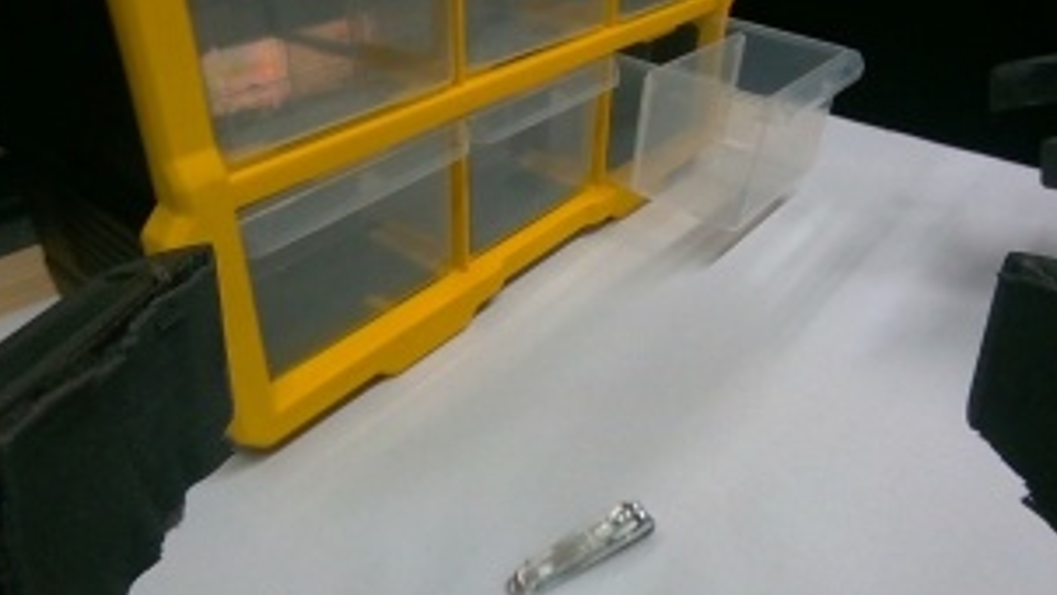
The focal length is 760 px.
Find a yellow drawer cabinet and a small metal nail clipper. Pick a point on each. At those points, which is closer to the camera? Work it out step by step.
Yellow drawer cabinet: at (180, 159), depth ≈ 23.0 cm
Small metal nail clipper: at (579, 551), depth ≈ 27.1 cm
Depths: 23.0 < 27.1
Closer to the camera: yellow drawer cabinet
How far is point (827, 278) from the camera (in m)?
0.428
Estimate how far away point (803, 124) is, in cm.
42.9
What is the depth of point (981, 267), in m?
0.440
